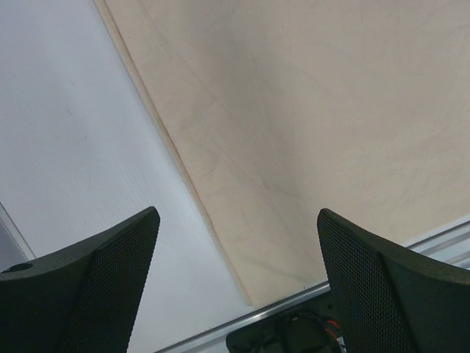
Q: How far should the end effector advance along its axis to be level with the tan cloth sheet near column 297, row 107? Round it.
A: 20 cm.
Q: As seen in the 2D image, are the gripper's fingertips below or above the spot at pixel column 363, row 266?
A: Above.
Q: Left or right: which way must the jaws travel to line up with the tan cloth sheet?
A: Right.
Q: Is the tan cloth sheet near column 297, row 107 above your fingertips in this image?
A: Yes.
